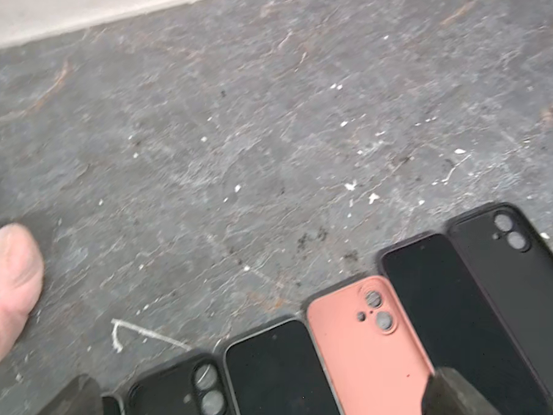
> How far into the scene is the spot at (2,183), counting from the camera? Roughly is fine.
40 cm or so.
> Guess how far the spot at (538,205) is from the lens. Roughly is fine.
Maybe 40 cm.
> depth of the spot at (346,83)
Roughly is fine.
The depth is 47 cm.
> What's the camera's distance to the spot at (530,352)? Roughly is fine.
That's 34 cm.
> Does the spot at (492,116) or the spot at (526,301) sit farther from the camera?
It would be the spot at (492,116).
> What distance separates the spot at (360,184) from the camera? Roughly is fine.
41 cm or so.
> How far from the spot at (492,116) is the spot at (360,184)? Roughly is fine.
Close to 17 cm.
